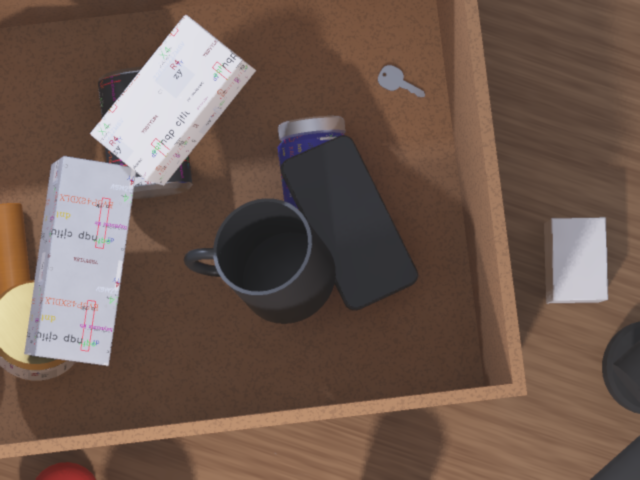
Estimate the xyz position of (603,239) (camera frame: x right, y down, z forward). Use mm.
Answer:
(254, 0, 1823)

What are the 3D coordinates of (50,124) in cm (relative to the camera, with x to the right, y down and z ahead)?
(-24.7, -10.6, 186.7)

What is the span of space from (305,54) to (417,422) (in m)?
0.353

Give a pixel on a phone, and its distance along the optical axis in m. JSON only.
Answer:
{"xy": [350, 221], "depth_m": 1.792}

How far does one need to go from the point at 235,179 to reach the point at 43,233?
203mm

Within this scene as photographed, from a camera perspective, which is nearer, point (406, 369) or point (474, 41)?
point (474, 41)

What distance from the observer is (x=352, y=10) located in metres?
1.883

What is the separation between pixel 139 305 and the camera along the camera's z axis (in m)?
1.856

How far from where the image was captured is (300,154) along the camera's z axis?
1.799 meters

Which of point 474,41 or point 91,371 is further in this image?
point 91,371

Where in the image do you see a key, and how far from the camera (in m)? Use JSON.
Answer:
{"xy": [396, 81], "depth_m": 1.875}

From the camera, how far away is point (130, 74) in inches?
70.80

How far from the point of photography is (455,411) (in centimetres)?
185.8

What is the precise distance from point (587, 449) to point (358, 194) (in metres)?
0.318

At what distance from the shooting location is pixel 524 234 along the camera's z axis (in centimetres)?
187.3

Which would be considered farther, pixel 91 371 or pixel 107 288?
pixel 91 371

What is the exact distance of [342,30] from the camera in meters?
1.881

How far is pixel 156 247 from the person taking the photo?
186.0 centimetres

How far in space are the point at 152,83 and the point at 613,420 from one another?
1.763ft
